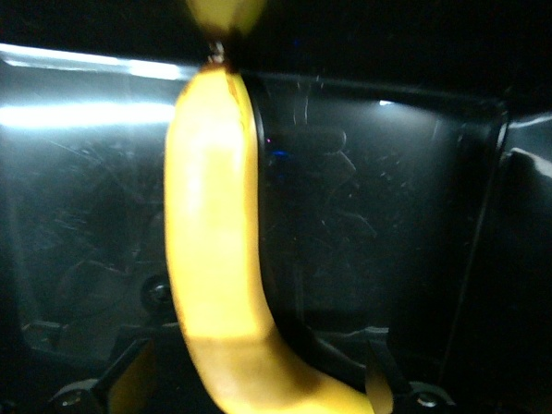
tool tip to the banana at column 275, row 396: 1.9 centimetres.
